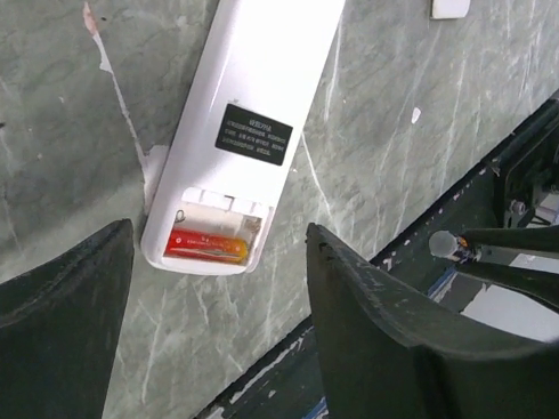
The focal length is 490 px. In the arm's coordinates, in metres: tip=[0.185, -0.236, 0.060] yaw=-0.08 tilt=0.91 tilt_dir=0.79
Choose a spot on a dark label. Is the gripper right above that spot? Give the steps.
Dark label: at (254, 136)
Where the gripper would land: (137, 195)
Offset right in the picture: about 0.041 m
Offset up in the picture: about 0.021 m
Picture right, in the arm's axes = (cos(yaw), sin(yaw)) = (cos(-0.08), sin(-0.08)) = (0.997, -0.080)
Picture up, in the arm's axes = (-sin(yaw), cos(yaw)) = (0.080, 0.997)
Move = offset right * picture right + offset up * picture up = 0.041 * (0.997, -0.080) + 0.021 * (0.080, 0.997) = (0.043, 0.018) m
New position = tip + move = (0.185, -0.236) + (0.043, 0.018) = (0.228, -0.218) m
Length of the move = sqrt(0.043^2 + 0.018^2) = 0.047 m
Lined up (within 0.02 m)? 0.047 >= 0.02, so no
